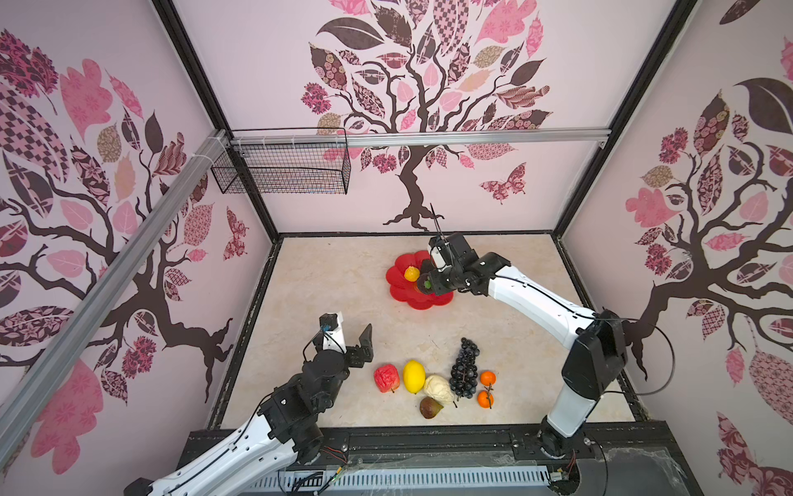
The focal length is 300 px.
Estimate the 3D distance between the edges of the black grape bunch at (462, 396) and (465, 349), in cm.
12.6
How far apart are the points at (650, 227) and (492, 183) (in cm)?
50.3
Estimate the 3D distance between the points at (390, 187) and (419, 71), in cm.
39.7
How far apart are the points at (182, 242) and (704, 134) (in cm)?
126.9
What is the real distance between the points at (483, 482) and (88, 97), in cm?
112.5
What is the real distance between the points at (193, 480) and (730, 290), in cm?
105.6
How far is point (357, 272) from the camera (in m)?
1.115
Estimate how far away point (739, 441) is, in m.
0.617
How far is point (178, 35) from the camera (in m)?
0.715
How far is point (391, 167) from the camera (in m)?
1.064
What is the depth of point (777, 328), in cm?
54.6
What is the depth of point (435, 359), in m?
0.904
